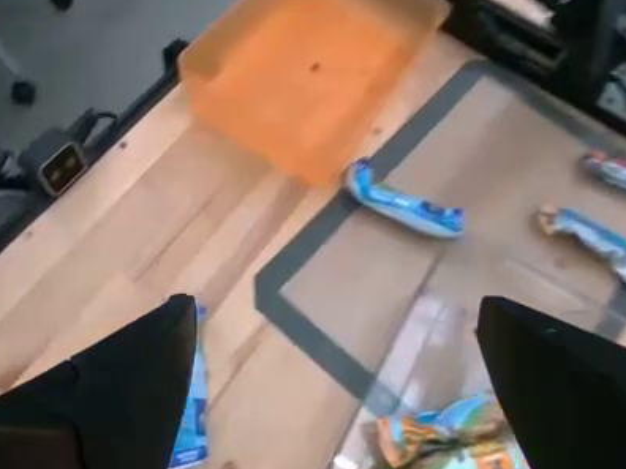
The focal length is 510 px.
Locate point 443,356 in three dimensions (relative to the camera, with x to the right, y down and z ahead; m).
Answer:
(0.116, 0.109, 0.464)

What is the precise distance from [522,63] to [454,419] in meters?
0.424

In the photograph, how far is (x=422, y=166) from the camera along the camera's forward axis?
21.51 inches

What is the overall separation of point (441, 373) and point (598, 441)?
1.316 feet

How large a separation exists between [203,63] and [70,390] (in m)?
0.490

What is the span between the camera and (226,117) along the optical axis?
1.732ft

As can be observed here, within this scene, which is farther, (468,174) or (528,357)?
(468,174)

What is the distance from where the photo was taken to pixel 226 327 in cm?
44.3

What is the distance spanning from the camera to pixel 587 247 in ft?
1.715

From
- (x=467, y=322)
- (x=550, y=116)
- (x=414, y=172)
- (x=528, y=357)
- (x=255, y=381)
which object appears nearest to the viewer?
(x=528, y=357)

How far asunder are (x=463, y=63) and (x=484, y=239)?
23.2cm

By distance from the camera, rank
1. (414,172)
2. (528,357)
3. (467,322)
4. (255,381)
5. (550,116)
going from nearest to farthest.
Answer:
(528,357) < (255,381) < (467,322) < (414,172) < (550,116)

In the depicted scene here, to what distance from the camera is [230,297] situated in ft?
1.493

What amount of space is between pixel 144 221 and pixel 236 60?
212mm

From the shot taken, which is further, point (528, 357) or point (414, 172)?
point (414, 172)

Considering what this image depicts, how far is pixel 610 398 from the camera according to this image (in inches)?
2.81

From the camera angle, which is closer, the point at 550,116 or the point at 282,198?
the point at 282,198

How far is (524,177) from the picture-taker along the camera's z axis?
1.841 feet

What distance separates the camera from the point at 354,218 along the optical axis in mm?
507

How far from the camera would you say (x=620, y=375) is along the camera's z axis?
7.2 centimetres

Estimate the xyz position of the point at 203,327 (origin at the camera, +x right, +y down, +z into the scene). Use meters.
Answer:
(-0.096, 0.081, 0.440)

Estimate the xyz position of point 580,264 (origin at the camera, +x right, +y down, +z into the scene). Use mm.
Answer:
(270, 30, 527)

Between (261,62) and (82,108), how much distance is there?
1080 millimetres
